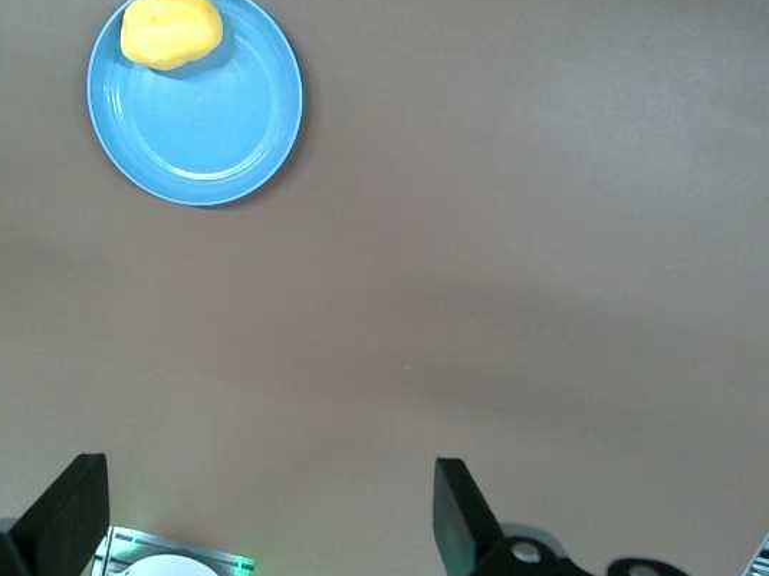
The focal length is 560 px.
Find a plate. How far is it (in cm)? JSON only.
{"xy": [199, 132], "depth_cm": 53.7}
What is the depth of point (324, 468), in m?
0.645
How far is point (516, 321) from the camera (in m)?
0.588
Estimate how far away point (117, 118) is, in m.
0.531
